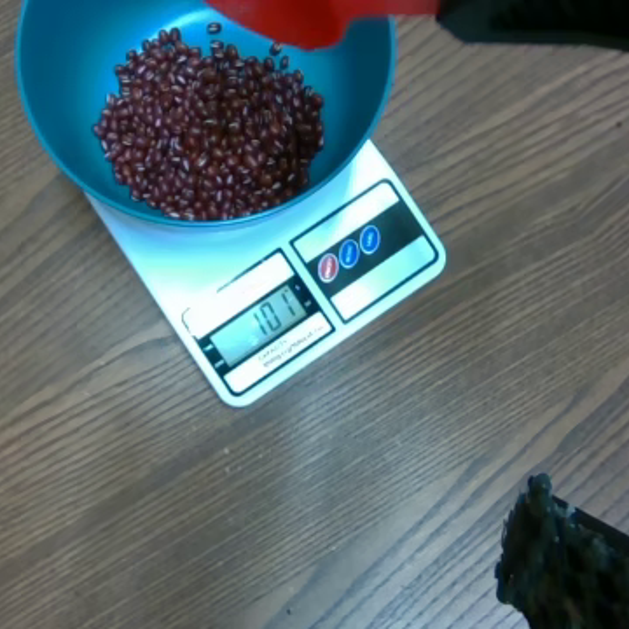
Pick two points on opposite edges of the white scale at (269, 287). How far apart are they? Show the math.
Real size ~ 15.1 cm
Edge pixels: (161, 307), (385, 160)
Size in the image = sqrt((385 - 161)**2 + (307 - 160)**2) = 268 px
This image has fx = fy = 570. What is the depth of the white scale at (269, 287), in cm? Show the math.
Depth = focal length * real size / size in the image = 570 * 15.1 / 268 = 32.1 cm
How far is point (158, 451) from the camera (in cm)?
32.3
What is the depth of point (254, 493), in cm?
31.9
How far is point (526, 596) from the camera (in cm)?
9.4
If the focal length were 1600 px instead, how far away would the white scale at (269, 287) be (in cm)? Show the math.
Depth = focal length * real size / size in the image = 1600 * 15.1 / 268 = 90.1 cm
